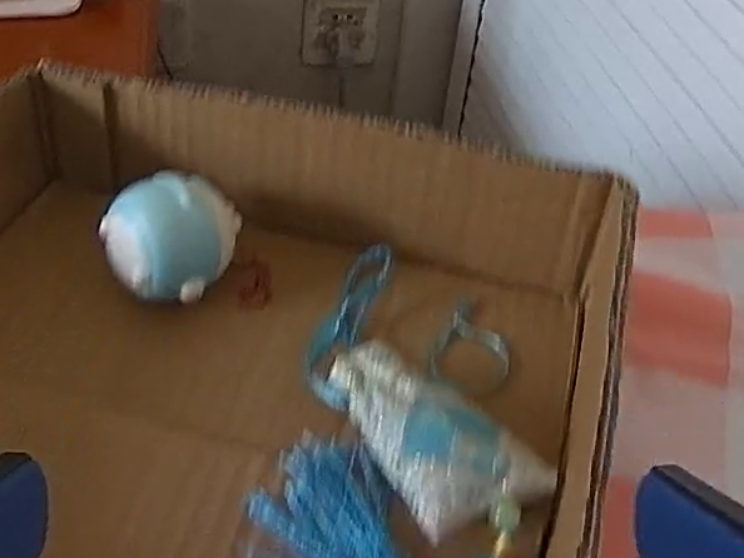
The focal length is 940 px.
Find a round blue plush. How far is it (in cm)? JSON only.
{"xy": [168, 253], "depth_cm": 32.7}
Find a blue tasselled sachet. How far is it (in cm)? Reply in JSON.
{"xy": [437, 442], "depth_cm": 27.5}
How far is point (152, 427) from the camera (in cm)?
30.7
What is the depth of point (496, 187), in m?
0.35
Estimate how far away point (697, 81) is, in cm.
55.0
